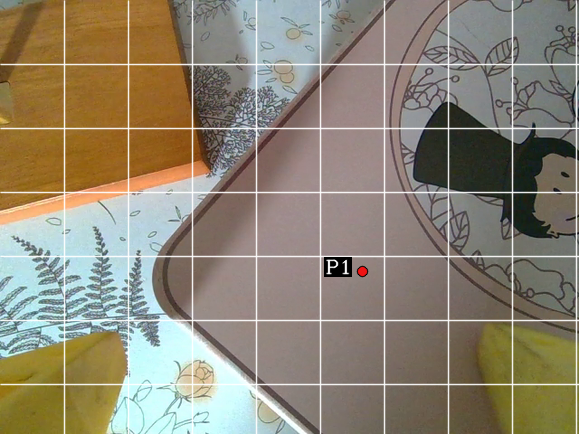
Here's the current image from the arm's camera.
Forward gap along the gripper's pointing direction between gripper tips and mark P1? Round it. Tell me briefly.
Close to 0.01 m.
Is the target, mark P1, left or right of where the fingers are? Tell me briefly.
From what I can see, right.
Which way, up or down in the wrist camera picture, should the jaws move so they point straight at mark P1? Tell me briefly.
In the picture, up.
